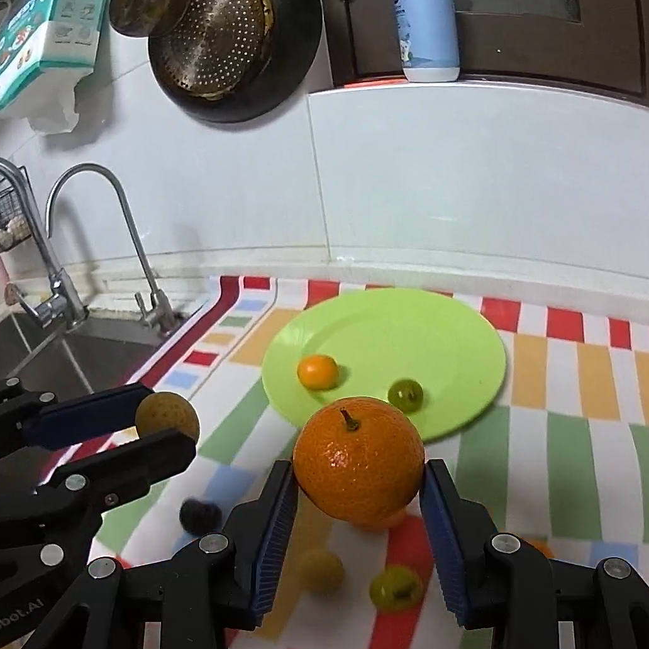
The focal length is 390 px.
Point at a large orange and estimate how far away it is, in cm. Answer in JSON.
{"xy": [358, 454], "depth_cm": 10.7}
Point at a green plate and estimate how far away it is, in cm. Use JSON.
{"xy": [382, 335], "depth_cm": 38.9}
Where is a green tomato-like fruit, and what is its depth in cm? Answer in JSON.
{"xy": [407, 392], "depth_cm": 29.1}
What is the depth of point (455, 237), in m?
0.39
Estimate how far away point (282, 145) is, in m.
0.38
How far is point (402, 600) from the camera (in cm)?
17.8
